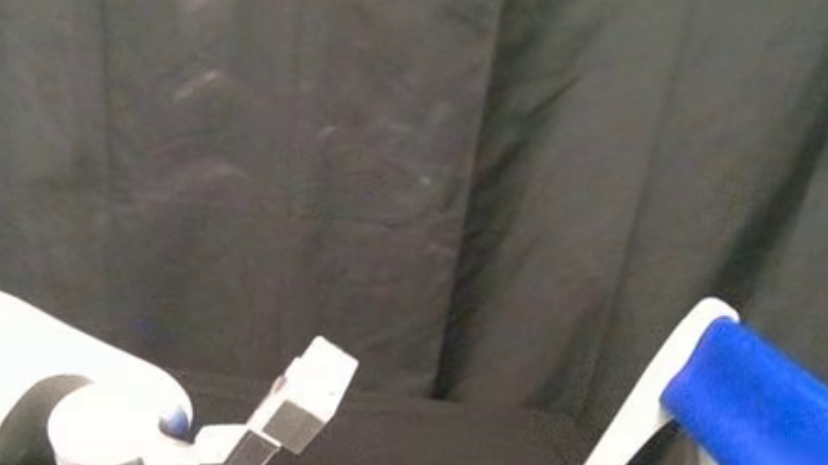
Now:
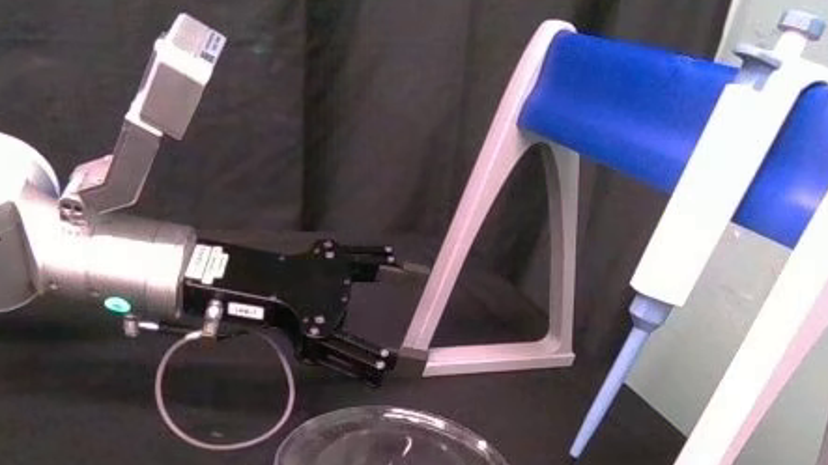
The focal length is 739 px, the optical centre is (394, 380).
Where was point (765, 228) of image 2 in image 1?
out of view
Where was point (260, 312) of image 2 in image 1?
out of view
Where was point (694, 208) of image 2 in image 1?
out of view
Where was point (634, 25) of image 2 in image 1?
[815, 237]
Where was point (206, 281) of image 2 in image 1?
out of view
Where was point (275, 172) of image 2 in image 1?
[415, 342]
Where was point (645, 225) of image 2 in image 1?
hidden
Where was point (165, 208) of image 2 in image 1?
hidden
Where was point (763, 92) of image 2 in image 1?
out of view
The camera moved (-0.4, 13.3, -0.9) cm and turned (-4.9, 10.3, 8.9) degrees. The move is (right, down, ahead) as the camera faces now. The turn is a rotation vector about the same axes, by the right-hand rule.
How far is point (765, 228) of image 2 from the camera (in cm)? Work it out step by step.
In image 1: out of view, so can't triangulate
Estimated depth ≈ 34.4 cm
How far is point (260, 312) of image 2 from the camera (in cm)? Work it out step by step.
In image 1: out of view, so can't triangulate
Estimated depth ≈ 43.8 cm
